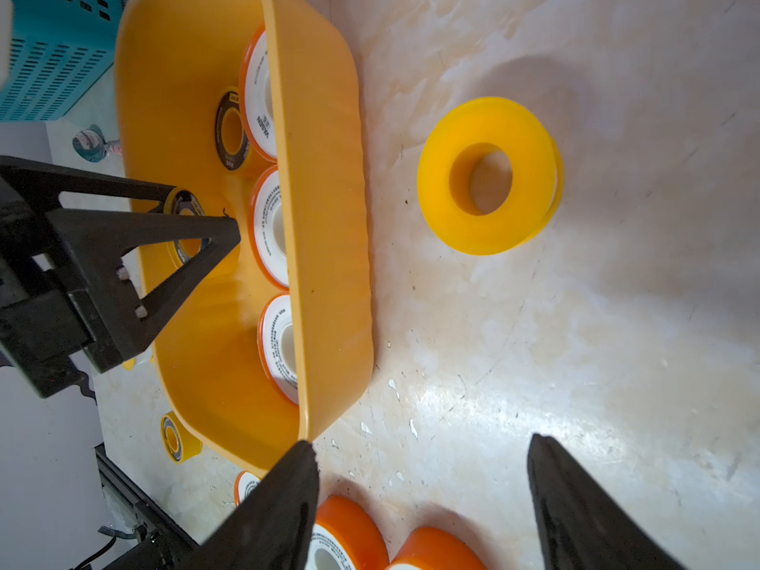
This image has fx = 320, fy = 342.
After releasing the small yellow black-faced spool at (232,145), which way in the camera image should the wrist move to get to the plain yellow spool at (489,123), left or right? right
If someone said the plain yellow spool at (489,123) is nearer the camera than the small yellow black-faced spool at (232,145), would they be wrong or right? right
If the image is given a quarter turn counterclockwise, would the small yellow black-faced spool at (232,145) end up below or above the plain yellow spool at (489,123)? below
